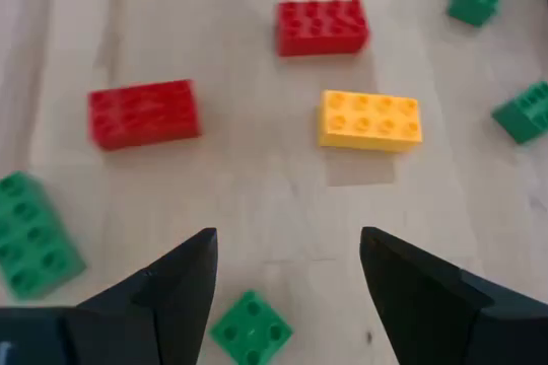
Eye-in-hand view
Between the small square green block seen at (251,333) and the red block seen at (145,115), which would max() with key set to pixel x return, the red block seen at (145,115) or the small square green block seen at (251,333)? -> the small square green block
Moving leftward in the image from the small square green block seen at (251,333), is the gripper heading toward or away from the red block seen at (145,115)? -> toward
